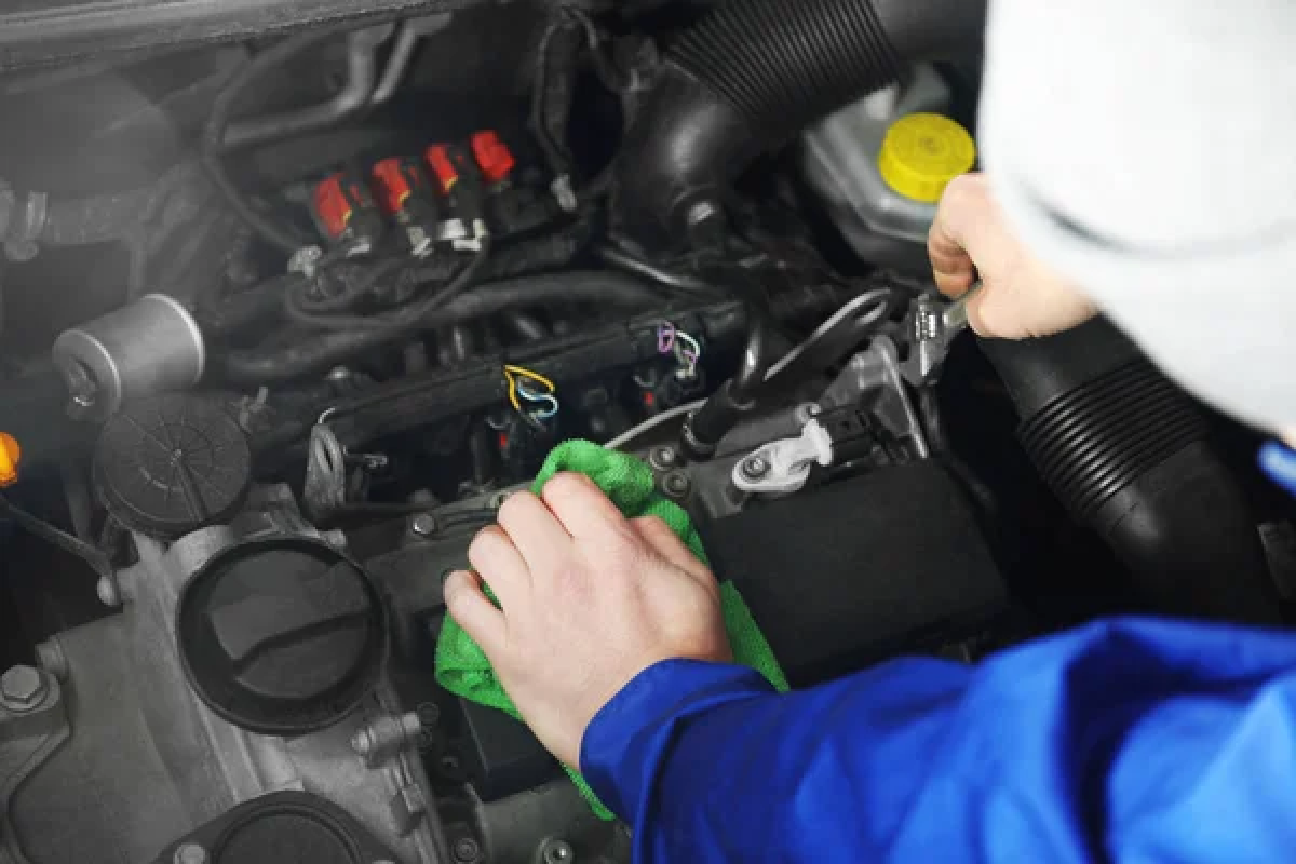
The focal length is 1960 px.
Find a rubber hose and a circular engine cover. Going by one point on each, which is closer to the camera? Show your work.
Rubber hose: at (450, 314), depth: about 116.1 cm
Circular engine cover: at (281, 636), depth: about 96.7 cm
Compare the depths: 96.7 < 116.1
Answer: circular engine cover
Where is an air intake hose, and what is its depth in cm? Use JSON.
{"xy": [1137, 471], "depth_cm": 109.5}
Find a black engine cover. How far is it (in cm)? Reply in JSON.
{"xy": [860, 571], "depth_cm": 106.3}
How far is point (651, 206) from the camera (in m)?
1.219
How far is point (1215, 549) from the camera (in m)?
1.094
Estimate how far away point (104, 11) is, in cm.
101.2
